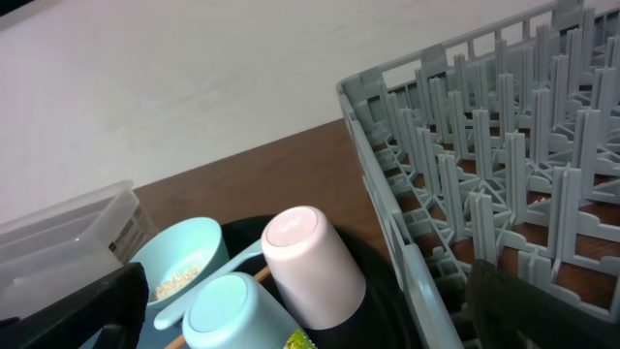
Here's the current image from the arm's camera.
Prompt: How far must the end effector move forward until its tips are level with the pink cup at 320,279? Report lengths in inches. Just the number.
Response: 4.5

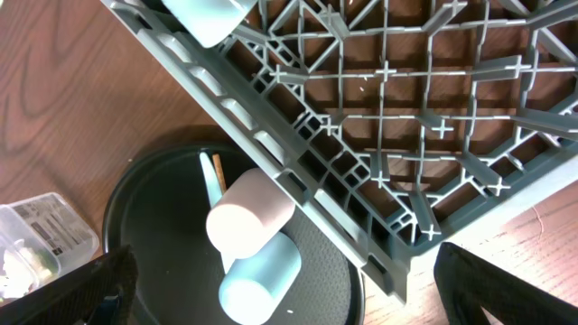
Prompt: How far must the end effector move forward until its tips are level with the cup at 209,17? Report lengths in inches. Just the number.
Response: 6.1

